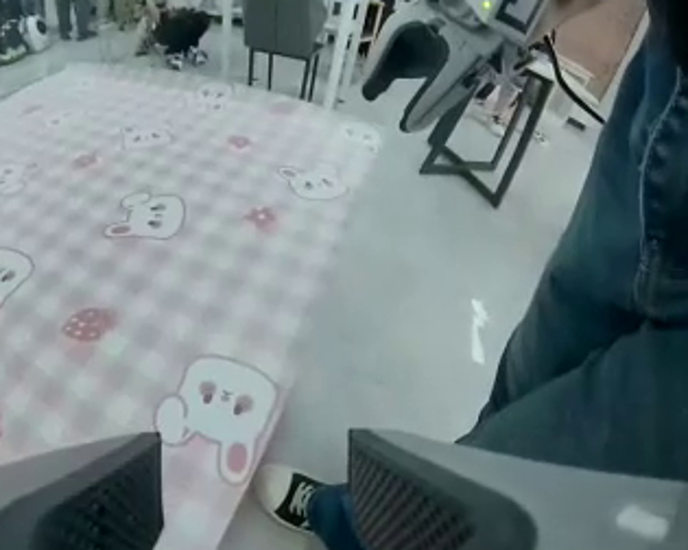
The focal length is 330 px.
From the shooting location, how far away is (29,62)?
1864 millimetres

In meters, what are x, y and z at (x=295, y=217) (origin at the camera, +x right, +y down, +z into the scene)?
(-0.052, -0.065, 0.362)

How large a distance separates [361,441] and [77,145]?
0.52 meters

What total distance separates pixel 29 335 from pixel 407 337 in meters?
1.07

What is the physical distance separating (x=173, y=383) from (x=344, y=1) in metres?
1.87

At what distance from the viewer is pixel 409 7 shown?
28.6 cm

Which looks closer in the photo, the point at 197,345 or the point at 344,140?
the point at 197,345

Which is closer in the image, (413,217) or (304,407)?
(304,407)

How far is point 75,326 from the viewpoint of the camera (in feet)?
0.70

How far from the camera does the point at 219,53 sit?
2437mm

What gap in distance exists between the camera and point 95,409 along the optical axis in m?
0.18

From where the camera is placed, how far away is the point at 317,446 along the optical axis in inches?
33.07

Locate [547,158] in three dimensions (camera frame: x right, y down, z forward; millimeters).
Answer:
(1745, -952, 2648)

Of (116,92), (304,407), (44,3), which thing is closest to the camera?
(116,92)

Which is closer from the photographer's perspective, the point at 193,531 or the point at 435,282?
the point at 193,531

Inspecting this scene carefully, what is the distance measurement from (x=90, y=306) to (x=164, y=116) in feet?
1.20

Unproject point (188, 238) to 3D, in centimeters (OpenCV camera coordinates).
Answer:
(-15.5, -3.7, 30.6)

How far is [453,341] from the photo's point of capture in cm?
118.6

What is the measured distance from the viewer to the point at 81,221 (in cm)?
28.0

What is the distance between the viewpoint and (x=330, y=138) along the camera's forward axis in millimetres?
492

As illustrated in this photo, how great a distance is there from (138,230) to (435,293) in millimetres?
1160

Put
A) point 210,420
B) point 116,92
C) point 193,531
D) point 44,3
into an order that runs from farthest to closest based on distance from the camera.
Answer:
point 44,3 → point 116,92 → point 210,420 → point 193,531

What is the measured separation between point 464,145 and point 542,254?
1.00 meters
